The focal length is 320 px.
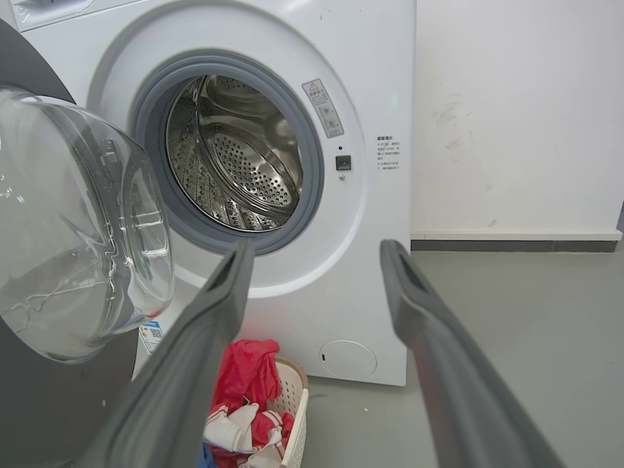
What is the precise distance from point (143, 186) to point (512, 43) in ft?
3.109

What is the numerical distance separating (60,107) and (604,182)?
4.121 feet

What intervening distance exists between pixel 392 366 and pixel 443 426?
0.610 meters

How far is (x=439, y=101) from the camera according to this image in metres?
0.922

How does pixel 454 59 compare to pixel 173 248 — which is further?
pixel 454 59

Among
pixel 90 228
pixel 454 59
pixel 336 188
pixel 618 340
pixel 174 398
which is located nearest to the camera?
pixel 174 398

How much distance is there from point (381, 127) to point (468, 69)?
0.640 meters

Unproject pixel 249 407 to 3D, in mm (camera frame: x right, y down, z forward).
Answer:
(-113, 310, 573)

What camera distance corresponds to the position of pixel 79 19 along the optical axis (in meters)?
0.446

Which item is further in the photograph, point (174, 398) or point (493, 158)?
point (493, 158)

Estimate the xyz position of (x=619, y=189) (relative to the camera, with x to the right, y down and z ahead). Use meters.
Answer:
(0.894, -0.130, 0.908)

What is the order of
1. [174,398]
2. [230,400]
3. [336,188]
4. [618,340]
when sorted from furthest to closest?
[618,340] > [230,400] > [336,188] > [174,398]

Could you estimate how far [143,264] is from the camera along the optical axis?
38.6cm

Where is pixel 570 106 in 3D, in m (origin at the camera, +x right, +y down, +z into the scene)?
(0.696, -0.343, 0.845)

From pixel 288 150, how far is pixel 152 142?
1.248ft

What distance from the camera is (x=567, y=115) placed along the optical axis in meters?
0.856

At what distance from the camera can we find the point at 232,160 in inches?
35.93

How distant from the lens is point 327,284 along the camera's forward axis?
55.7cm

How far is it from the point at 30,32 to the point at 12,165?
0.361 meters

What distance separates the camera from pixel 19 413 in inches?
9.13

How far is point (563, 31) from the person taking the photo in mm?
774

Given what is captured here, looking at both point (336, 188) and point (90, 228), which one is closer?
point (90, 228)

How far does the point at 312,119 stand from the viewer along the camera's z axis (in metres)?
0.456
